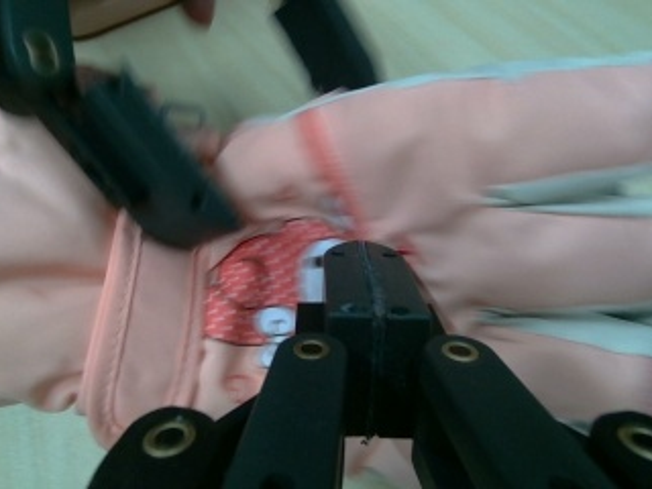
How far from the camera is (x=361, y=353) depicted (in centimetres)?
7.9

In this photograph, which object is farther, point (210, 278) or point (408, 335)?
point (210, 278)

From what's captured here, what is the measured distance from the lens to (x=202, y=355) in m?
0.14

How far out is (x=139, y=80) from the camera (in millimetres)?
239

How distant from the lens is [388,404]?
0.08 metres

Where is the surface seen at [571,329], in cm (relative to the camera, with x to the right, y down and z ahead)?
(6.7, 2.3, 12.2)

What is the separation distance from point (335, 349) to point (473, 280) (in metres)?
0.07

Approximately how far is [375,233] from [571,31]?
194mm

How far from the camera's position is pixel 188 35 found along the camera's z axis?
25.6 cm

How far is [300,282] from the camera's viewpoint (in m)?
0.14

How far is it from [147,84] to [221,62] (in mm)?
42

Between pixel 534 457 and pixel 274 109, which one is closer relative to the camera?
pixel 534 457

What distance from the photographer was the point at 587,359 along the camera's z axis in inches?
4.45

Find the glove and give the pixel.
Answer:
(514, 184)

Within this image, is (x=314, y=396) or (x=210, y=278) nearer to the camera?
(x=314, y=396)

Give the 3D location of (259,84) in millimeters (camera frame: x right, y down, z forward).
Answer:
(-35, -84, 231)

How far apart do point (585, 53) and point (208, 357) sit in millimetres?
235

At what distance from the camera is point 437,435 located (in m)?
0.07
